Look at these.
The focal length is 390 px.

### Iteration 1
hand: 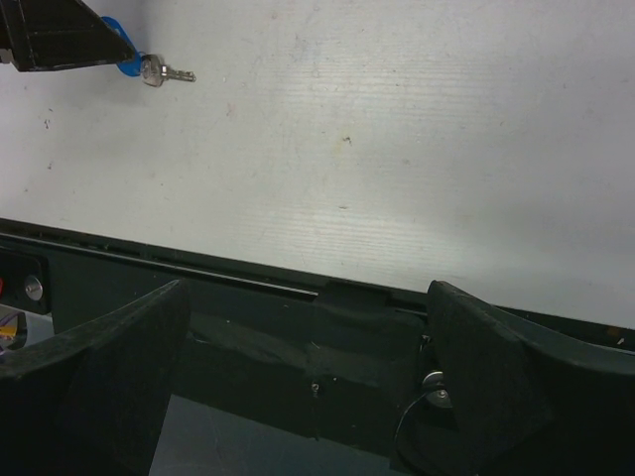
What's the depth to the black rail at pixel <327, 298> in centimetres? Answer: 31.8
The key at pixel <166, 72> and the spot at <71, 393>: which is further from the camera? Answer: key at pixel <166, 72>
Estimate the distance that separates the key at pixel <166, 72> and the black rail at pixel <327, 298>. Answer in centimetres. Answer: 22.9

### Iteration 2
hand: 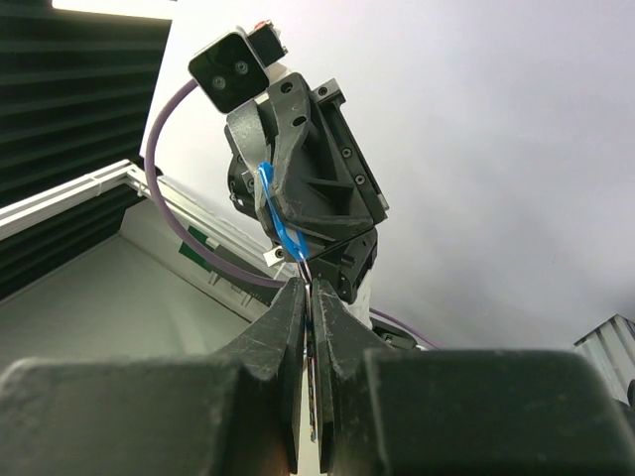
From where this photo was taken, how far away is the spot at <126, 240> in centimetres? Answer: 347.9

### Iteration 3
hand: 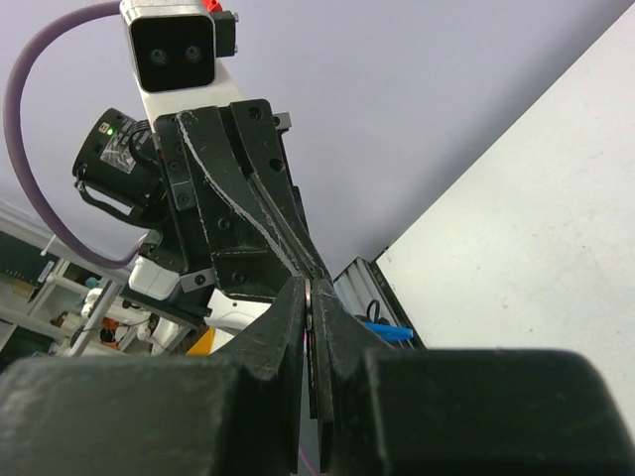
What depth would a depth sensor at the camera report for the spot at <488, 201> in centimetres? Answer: 69.3
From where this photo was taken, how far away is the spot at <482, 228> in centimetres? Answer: 67.3
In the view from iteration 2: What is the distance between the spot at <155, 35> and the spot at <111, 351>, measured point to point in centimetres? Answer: 215.7

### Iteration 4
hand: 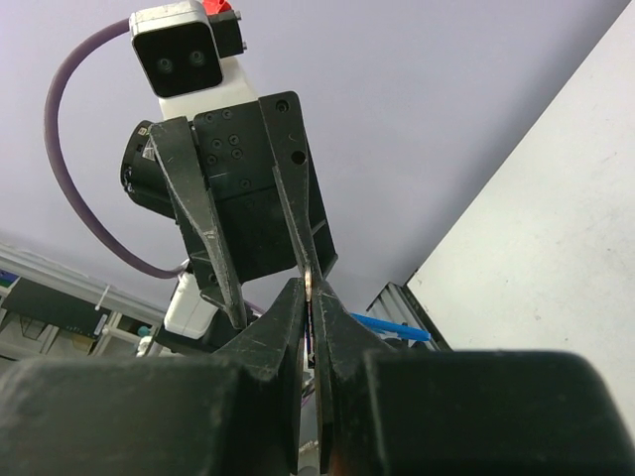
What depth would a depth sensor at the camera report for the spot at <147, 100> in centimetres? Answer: 64.3
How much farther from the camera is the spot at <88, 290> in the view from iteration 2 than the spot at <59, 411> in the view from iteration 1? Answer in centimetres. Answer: 294.2
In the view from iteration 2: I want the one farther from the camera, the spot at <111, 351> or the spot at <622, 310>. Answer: spot at <111, 351>
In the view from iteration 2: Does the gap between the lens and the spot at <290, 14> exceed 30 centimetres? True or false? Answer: True.
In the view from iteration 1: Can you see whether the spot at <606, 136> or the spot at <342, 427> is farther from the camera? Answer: spot at <342, 427>
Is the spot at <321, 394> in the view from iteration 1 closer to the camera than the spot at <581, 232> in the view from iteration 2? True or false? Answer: True.
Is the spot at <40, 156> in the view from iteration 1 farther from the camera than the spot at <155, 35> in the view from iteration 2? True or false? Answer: False.
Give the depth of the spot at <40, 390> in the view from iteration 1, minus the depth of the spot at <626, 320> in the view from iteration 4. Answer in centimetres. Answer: -39.6
